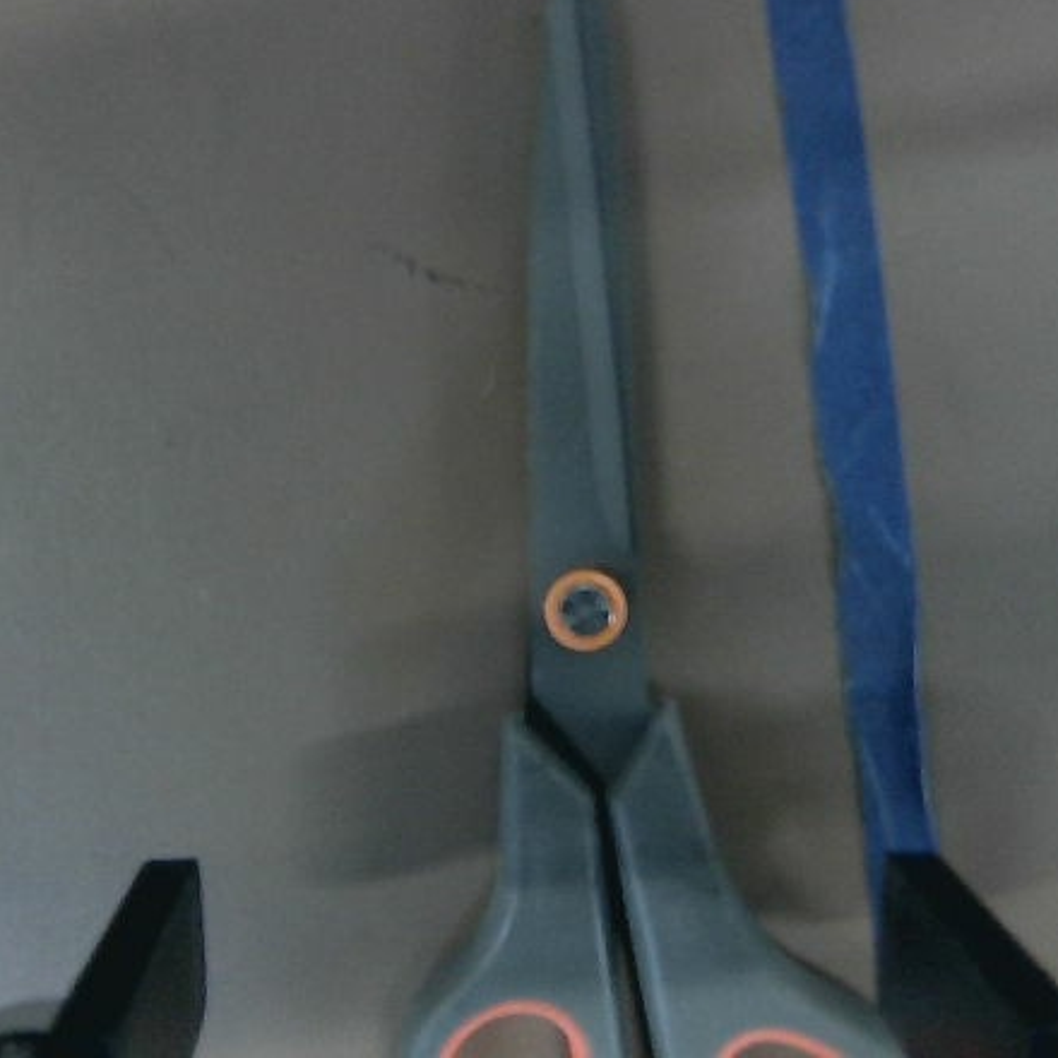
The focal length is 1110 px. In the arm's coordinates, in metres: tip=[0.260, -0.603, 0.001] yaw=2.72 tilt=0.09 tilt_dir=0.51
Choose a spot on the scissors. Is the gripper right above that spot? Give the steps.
Scissors: at (619, 936)
Going straight down, the gripper lands at: (532, 884)
Error right in the picture ≈ 0.012 m
Error up in the picture ≈ -0.005 m
Picture right, in the arm's axes = (cos(yaw), sin(yaw)) = (cos(2.72), sin(2.72)) = (-0.912, 0.409)
Picture up, in the arm's axes = (-sin(yaw), cos(yaw)) = (-0.409, -0.912)
Move = error right · picture right + error up · picture up = 0.012 · (-0.912, 0.409) + (-0.005) · (-0.409, -0.912) = (-0.009, 0.009) m
Target = tip + move = (0.260, -0.603) + (-0.009, 0.009) = (0.251, -0.594) m
Distance to move = √((-0.009)² + 0.009²) = 0.013 m
Lined up (within 0.02 m)? 0.013 < 0.02, so yes
